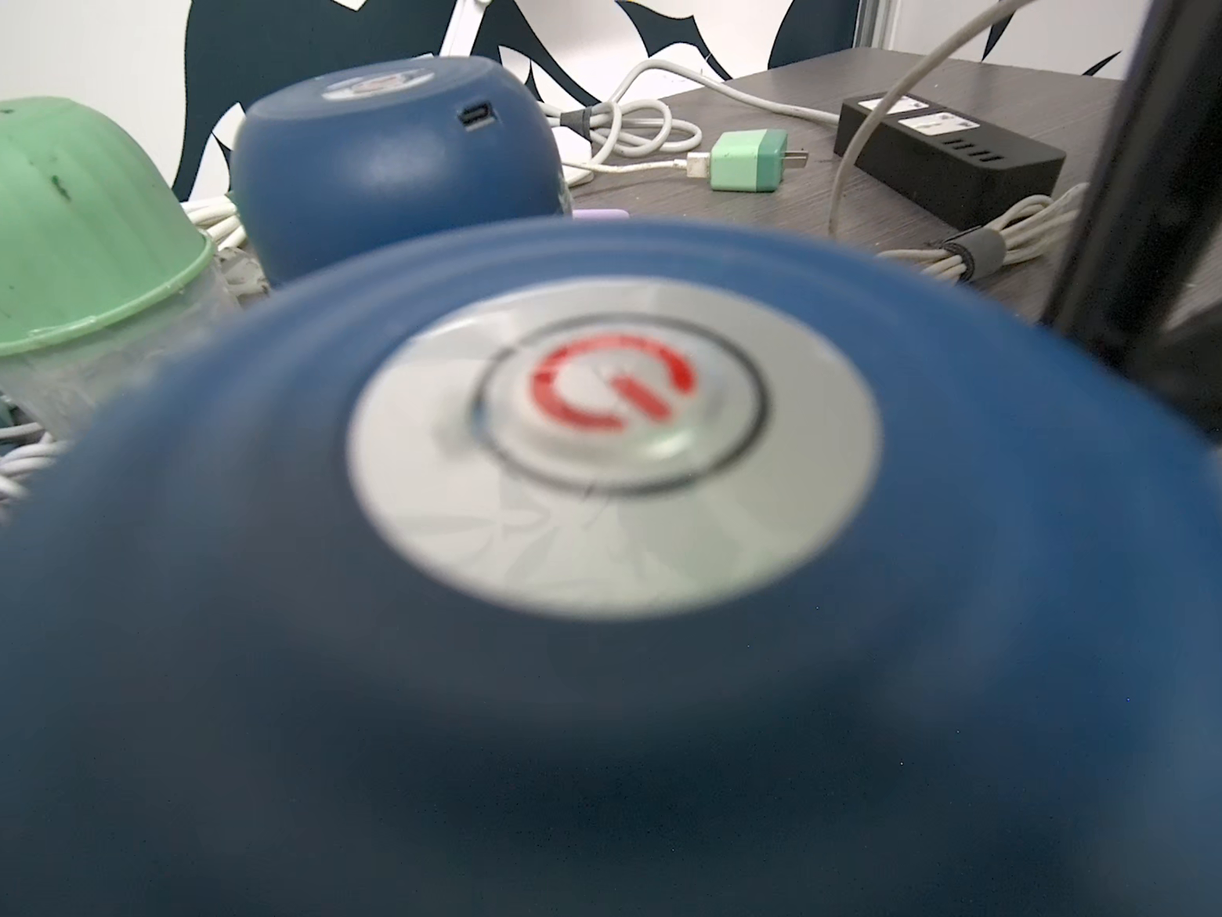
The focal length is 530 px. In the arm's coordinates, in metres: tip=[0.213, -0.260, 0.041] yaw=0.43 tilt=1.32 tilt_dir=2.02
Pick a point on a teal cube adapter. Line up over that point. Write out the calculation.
Teal cube adapter: at (746, 164)
Where the gripper would land: (621, 811)
Offset right in the image ≈ 0.090 m
Offset up in the image ≈ 0.338 m
Image right, in the arm's axes = (cos(yaw), sin(yaw)) = (cos(0.43), sin(0.43)) = (0.909, 0.417)
Image up, in the arm's axes = (-sin(yaw), cos(yaw)) = (-0.417, 0.909)
Move = offset right × image right + offset up × image up = 0.090 × (0.909, 0.417) + 0.338 × (-0.417, 0.909) = (-0.059, 0.345) m
New position = tip + move = (0.213, -0.260) + (-0.059, 0.345) = (0.154, 0.085) m
Distance to move = √((-0.059)² + 0.345²) = 0.350 m
Already lined up (within 0.02 m)? 0.350 ≥ 0.02, so no
